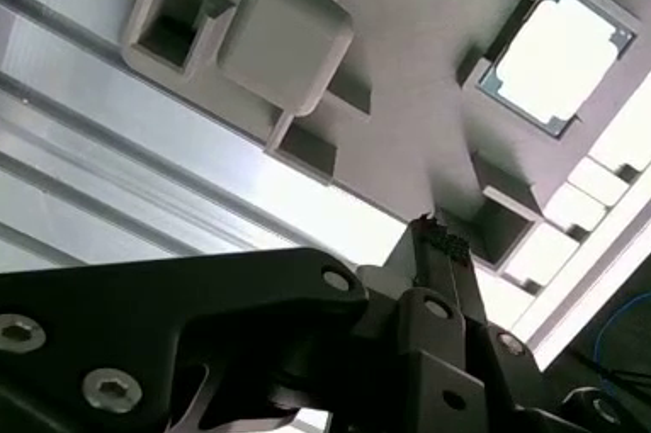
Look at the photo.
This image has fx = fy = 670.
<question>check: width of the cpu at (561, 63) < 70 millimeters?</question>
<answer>Yes</answer>
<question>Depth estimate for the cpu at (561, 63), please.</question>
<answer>294 millimeters from the camera.</answer>
